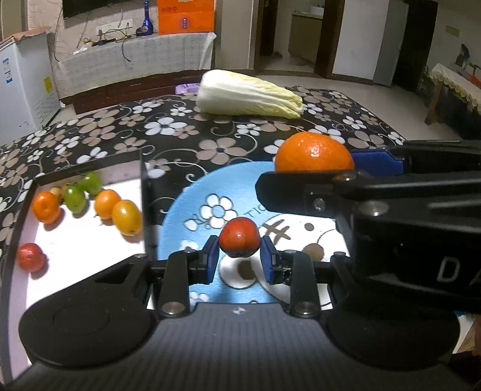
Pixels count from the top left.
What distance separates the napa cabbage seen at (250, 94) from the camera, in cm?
37.3 cm
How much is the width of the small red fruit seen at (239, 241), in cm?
2.8 cm
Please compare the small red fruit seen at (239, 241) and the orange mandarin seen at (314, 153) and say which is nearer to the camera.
The orange mandarin
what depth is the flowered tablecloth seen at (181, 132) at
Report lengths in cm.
36.4 cm
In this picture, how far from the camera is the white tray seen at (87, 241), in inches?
7.9 in
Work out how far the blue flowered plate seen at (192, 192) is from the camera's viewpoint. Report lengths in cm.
22.3 cm
